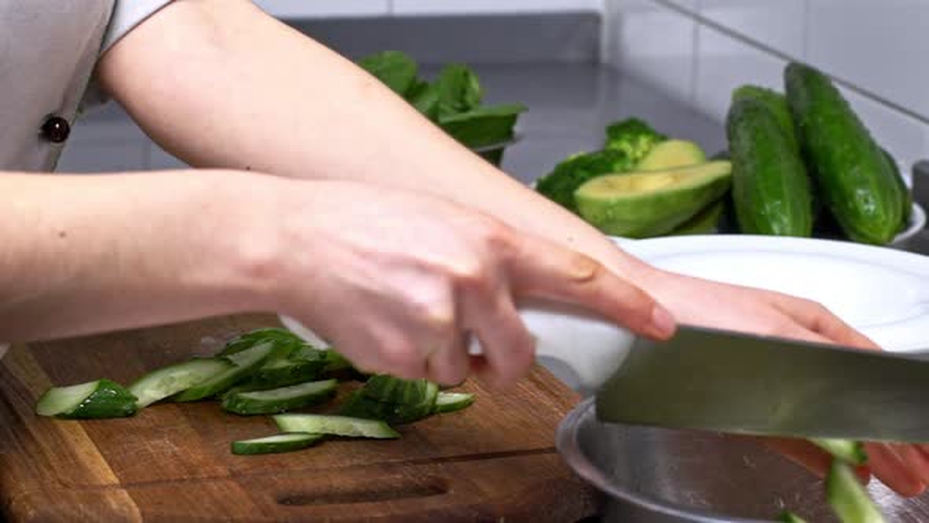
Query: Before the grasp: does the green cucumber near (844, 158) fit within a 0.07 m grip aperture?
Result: Yep.
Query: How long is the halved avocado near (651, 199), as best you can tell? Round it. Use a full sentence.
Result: The object referred to as the halved avocado near (651, 199) is roughly 0.1 m long.
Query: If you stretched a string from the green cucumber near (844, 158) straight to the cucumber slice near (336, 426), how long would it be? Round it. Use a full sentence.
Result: The green cucumber near (844, 158) and the cucumber slice near (336, 426) sit about 0.5 m from each other.
